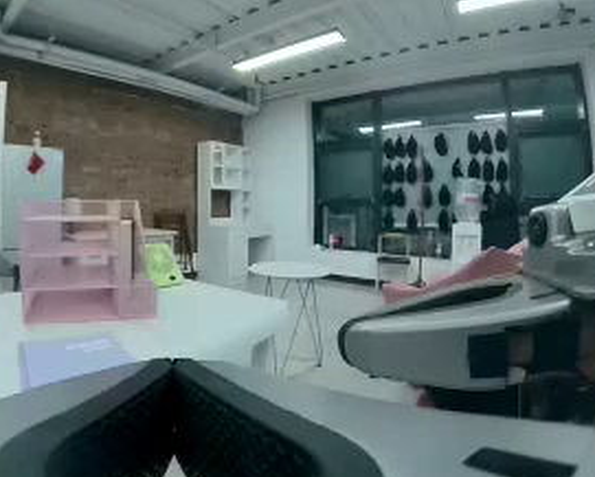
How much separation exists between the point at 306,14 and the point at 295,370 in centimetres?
272.6

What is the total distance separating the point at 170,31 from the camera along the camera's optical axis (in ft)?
9.078

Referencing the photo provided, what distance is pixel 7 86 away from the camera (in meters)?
2.031

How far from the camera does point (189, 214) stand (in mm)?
4176

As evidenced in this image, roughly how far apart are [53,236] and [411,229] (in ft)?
13.986

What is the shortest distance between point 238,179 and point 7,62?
10.571 feet

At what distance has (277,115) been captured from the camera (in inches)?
188.17

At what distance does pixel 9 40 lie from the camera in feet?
5.723

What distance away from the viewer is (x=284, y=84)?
4550mm

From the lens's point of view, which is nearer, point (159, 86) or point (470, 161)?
point (159, 86)

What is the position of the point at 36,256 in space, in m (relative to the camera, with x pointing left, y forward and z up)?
(0.540, 0.557, -0.055)

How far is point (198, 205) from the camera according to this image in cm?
421.0

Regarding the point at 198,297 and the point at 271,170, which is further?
the point at 271,170

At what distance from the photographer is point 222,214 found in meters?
4.620

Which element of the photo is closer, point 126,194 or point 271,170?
point 126,194

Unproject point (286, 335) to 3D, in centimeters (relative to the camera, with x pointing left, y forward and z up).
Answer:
(6.5, 266.5, -75.8)

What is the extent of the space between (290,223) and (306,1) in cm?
298.4

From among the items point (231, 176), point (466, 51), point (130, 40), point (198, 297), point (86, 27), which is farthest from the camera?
point (231, 176)

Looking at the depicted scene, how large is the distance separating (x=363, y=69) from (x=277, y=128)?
146.2cm

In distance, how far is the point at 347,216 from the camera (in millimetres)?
4718

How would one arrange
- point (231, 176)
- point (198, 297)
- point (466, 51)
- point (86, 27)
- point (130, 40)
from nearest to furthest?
point (198, 297), point (86, 27), point (130, 40), point (466, 51), point (231, 176)

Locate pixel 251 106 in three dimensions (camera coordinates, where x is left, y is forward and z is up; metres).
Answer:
(0.577, 4.485, 1.858)

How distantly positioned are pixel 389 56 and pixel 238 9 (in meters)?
2.120
